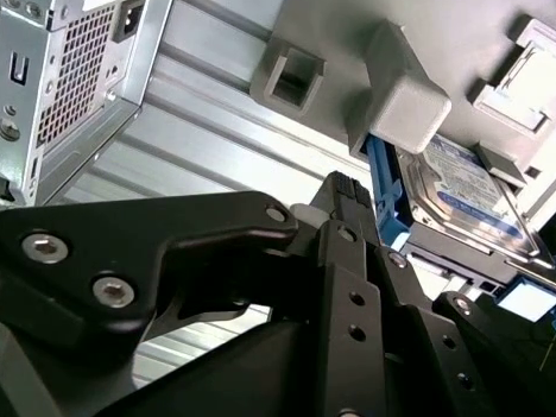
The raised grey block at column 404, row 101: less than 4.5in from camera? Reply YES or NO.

NO

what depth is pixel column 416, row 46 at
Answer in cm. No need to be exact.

32cm

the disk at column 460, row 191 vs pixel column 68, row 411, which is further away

the disk at column 460, row 191

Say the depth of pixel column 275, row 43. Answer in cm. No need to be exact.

33cm

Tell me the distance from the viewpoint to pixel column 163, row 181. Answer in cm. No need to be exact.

40cm

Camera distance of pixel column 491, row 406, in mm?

78mm

